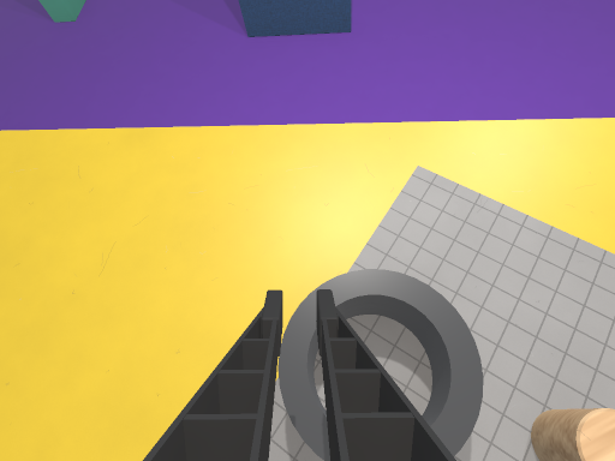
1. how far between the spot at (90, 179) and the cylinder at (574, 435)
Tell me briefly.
Around 1.3 feet.
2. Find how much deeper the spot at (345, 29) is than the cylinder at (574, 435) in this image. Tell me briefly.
Approximately 4.4 feet.
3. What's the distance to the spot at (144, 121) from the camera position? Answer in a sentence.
It's about 4.6 feet away.
